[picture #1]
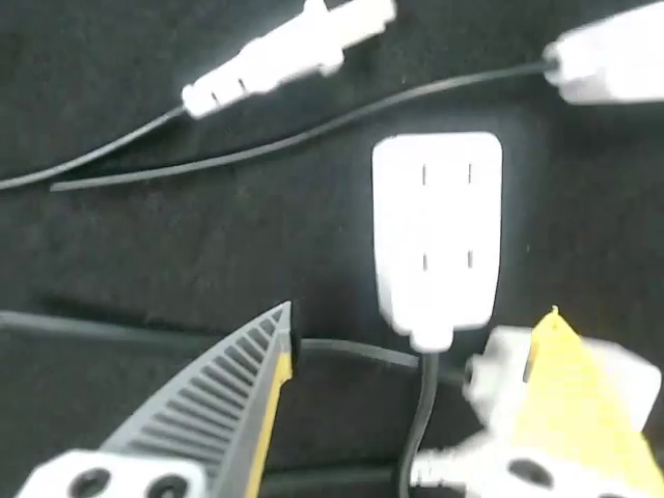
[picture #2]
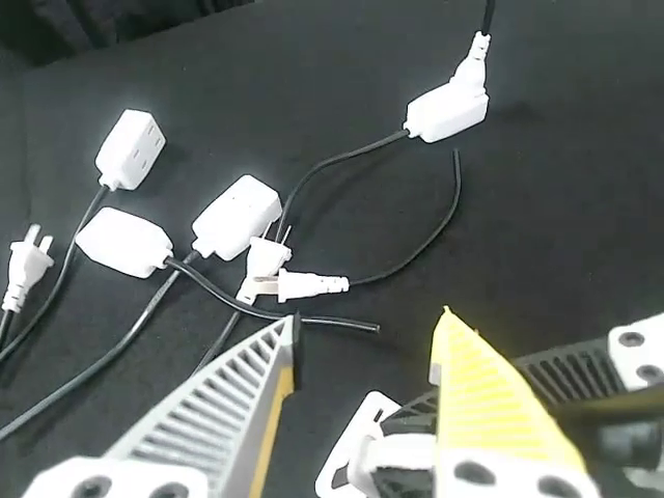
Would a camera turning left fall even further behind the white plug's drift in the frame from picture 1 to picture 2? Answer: no
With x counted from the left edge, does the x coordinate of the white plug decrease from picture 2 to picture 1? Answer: no
